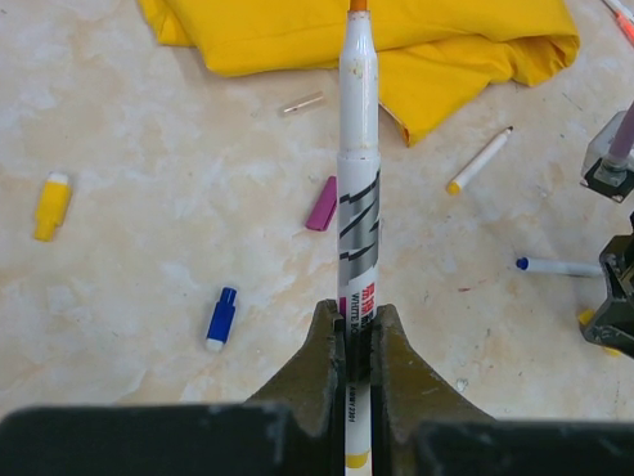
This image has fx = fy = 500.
* **depth of the surface at <147, 183>:** 13 inches
* **camera-to-surface at <103, 100> distance:** 14 inches
* **camera-to-surface at <179, 252> distance:** 13 inches
* **distance from camera to the surface at <284, 274>:** 13 inches
